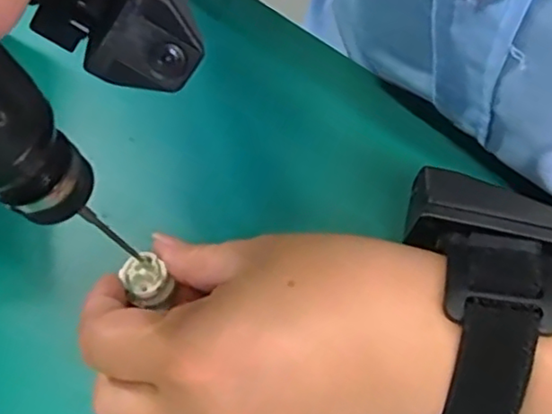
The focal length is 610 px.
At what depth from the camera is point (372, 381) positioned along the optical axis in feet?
0.616

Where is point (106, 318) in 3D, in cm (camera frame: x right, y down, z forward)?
(-5.7, 3.7, 21.1)

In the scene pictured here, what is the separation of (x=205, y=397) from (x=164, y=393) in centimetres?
1.6

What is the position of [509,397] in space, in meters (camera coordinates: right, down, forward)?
(0.071, 0.058, 0.184)

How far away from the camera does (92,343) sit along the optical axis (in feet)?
0.680

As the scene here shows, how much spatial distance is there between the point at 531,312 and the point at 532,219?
0.059m

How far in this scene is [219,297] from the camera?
19.6cm

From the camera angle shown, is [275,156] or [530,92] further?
[275,156]

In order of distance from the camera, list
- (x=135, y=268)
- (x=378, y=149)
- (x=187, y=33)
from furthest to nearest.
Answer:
(x=378, y=149) → (x=135, y=268) → (x=187, y=33)

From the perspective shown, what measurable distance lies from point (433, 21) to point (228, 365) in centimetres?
12.9

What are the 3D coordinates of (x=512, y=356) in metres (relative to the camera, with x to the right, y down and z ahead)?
(0.070, 0.044, 0.179)

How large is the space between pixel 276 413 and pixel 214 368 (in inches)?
0.99

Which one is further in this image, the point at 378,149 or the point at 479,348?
the point at 378,149

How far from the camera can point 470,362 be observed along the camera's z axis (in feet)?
0.602

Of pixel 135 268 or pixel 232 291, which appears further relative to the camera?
pixel 135 268

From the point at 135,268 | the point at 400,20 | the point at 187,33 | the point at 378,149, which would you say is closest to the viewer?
the point at 187,33

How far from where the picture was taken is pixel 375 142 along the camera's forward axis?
29.3cm

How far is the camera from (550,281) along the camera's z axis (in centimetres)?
18.5

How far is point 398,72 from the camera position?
0.874 ft

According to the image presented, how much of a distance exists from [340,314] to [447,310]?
3.3 centimetres

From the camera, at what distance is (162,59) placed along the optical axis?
18.5 centimetres

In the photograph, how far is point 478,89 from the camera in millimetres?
211

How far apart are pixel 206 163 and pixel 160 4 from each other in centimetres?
15.1
